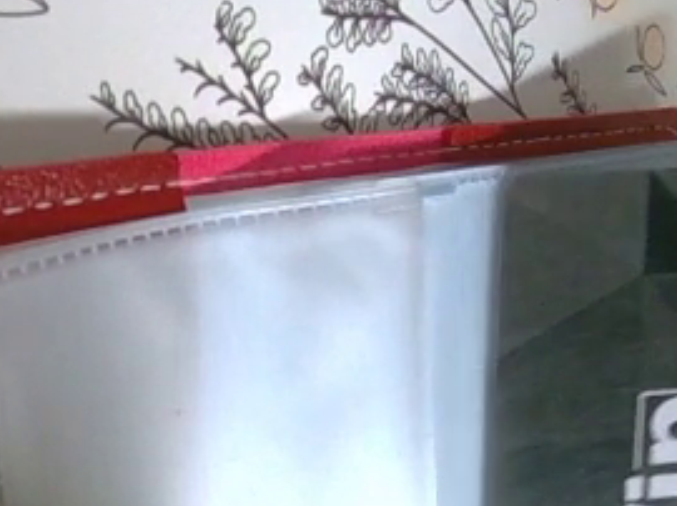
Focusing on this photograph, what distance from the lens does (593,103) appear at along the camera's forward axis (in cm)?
15.1

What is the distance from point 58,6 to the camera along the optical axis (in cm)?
8.5

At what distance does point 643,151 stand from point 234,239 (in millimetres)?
74

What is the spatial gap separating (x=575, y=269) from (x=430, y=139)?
24 mm

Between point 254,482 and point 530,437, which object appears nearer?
point 254,482

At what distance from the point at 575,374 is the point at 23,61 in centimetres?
7.6

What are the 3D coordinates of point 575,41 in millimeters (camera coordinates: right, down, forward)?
(32, -29, 147)

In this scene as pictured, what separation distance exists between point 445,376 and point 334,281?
2.2 cm

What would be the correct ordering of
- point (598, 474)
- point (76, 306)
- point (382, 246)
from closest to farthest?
point (76, 306)
point (382, 246)
point (598, 474)

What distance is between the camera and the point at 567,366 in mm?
124

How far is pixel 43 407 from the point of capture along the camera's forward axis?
7.7 cm

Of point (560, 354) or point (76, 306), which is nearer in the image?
point (76, 306)

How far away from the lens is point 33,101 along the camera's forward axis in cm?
8.4

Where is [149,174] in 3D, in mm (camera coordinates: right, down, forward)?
(-17, -7, 86)

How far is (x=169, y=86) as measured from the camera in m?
0.095

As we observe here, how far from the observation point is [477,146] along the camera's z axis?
122mm

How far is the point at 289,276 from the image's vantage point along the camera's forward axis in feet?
0.315

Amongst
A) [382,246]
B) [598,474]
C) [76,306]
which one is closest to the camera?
[76,306]

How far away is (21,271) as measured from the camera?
0.074 m

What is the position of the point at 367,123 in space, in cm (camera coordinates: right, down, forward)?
(0.3, -1.5, 11.6)

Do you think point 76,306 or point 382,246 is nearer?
point 76,306
